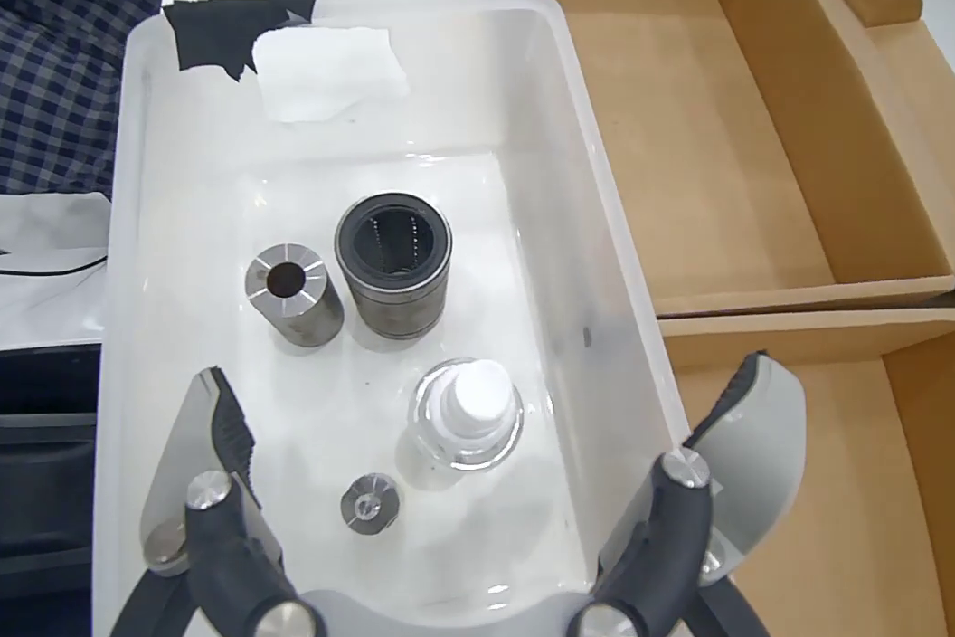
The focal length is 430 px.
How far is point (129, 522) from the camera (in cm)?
13.4
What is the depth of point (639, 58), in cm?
32.2
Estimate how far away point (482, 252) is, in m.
0.270
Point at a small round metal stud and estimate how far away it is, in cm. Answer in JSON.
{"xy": [370, 503], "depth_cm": 18.0}
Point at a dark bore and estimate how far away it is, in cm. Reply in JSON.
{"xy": [288, 289], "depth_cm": 21.1}
